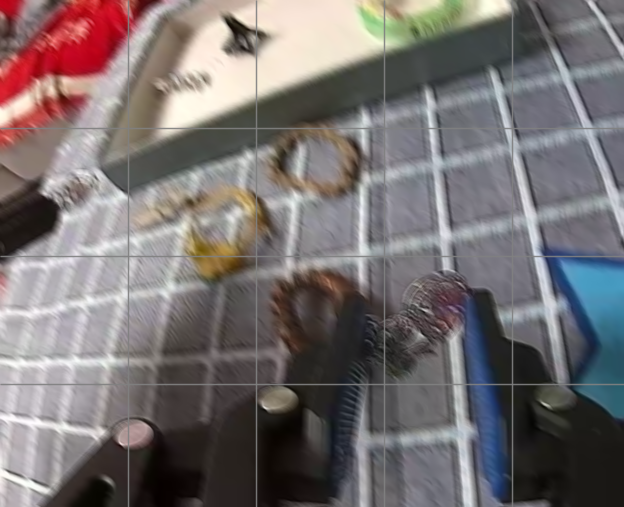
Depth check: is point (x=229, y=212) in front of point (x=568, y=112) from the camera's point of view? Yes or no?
no
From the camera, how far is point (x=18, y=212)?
Along the camera's viewing axis, point (x=18, y=212) is 19.1cm out.
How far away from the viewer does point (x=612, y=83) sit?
The distance from the camera to point (x=612, y=83) is 20.4cm.
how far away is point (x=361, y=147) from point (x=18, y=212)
A string stretched from point (x=18, y=212) to point (x=361, y=147) would measure 18.2cm.
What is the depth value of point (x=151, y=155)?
The range from the camera to point (x=151, y=155) is 30.1cm.
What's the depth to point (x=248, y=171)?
Point (x=248, y=171) sits 28.9cm from the camera.
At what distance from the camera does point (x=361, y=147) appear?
Measured from the camera, point (x=361, y=147) is 25.7cm away.
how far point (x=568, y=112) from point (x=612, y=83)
Going straight from point (x=568, y=112) to point (x=612, y=83) covers 3.4cm.
